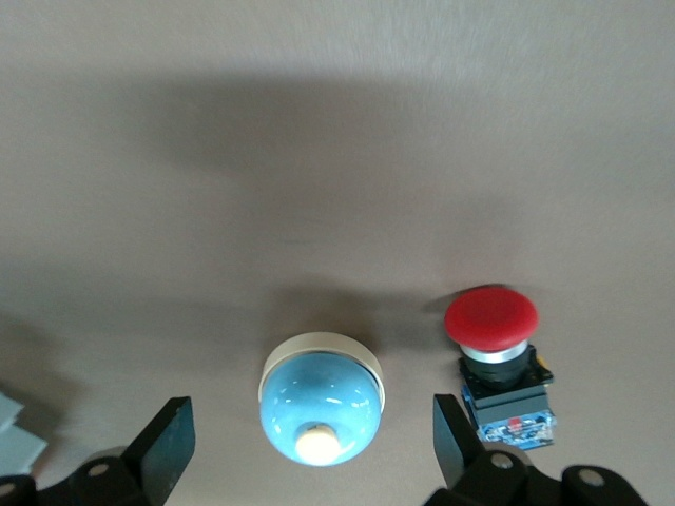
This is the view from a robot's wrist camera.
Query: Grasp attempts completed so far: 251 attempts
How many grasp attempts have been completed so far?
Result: 251 attempts
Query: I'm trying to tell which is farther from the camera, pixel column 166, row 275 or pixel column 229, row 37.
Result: Pixel column 166, row 275
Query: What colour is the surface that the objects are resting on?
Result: The surface is a plain grey-beige.
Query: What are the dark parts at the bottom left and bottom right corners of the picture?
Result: The gripper's fingers
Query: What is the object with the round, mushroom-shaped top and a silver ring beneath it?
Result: A push button
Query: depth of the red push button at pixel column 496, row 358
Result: 166 millimetres
